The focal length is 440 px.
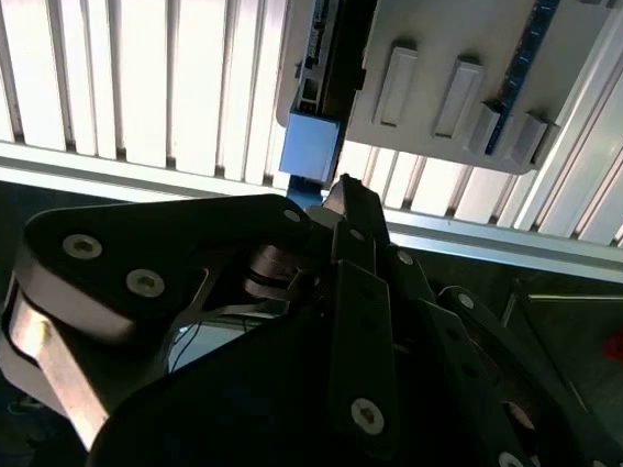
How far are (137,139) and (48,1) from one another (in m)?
0.105

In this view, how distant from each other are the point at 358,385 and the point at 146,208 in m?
0.058

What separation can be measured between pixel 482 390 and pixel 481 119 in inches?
10.71

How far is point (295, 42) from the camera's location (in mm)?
300

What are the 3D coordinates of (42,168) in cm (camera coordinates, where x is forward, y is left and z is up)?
(36.2, 22.3, 5.4)

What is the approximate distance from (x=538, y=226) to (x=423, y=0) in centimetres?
21.9

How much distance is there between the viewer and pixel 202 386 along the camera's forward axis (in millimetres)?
68

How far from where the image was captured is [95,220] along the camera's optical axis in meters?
0.085

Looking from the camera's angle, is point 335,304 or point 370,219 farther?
point 370,219

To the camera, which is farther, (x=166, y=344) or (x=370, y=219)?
(x=370, y=219)

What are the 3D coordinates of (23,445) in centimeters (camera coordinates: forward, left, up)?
(191.9, 127.1, -93.7)

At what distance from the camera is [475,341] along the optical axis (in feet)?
0.374

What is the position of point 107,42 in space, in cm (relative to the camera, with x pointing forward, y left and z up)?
(30.8, 14.4, 13.5)

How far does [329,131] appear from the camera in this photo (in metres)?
0.175

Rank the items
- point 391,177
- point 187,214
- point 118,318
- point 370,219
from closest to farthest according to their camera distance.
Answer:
point 118,318 → point 187,214 → point 370,219 → point 391,177

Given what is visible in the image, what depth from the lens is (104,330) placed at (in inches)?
2.86

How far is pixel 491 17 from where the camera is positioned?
283mm

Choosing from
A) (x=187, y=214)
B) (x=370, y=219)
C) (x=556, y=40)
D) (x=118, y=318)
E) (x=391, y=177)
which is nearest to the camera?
(x=118, y=318)

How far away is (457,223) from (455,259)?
106.1 centimetres

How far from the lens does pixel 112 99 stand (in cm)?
32.8

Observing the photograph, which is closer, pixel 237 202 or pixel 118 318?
pixel 118 318

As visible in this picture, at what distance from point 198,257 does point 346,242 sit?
0.042 metres

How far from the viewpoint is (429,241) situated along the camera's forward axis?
0.387 meters
